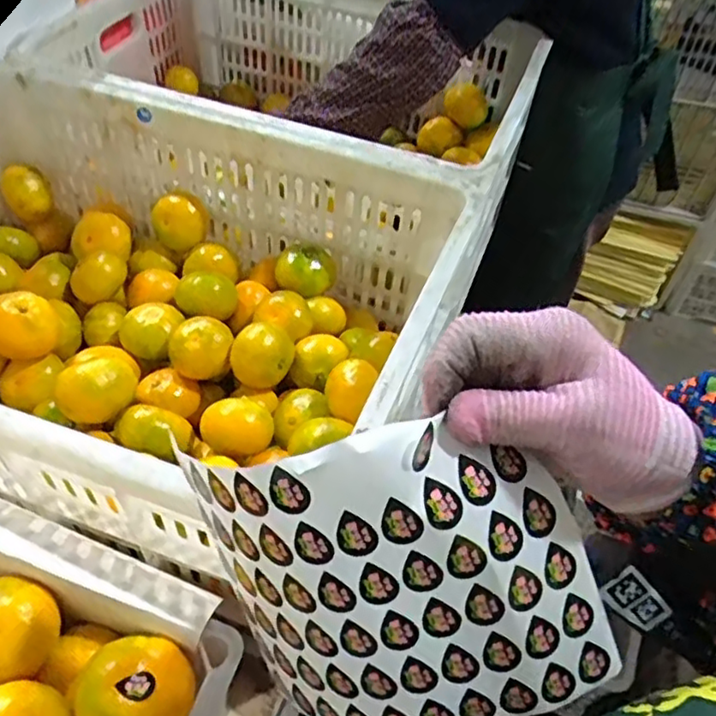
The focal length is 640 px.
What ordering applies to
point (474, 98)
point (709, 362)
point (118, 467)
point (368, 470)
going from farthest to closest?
point (709, 362)
point (474, 98)
point (118, 467)
point (368, 470)

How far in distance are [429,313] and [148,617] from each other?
292 mm

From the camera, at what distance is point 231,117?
2.246ft

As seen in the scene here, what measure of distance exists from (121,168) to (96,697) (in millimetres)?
589

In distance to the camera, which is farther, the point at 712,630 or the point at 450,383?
the point at 712,630

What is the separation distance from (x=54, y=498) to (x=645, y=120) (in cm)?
105.3

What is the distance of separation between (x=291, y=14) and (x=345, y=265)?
51.3cm

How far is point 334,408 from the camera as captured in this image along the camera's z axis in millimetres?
572

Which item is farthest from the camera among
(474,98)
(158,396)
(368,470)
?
(474,98)

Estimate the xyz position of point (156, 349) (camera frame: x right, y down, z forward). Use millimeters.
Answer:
(-202, -8, 643)

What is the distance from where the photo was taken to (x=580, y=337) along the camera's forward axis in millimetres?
272

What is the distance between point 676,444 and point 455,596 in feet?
0.379

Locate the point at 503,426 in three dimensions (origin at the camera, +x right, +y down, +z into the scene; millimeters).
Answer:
(62, 29, 272)

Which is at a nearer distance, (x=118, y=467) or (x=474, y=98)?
(x=118, y=467)

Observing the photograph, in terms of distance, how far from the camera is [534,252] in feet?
3.461

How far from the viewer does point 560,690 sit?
29.9 centimetres

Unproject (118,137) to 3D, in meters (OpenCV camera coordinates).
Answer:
(-0.273, -0.251, 0.731)

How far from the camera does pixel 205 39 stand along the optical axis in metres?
1.071

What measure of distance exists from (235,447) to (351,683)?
29.0 cm

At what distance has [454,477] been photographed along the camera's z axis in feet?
0.899

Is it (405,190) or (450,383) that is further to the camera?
(405,190)

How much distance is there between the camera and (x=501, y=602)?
0.282 meters

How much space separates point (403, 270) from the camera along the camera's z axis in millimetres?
742
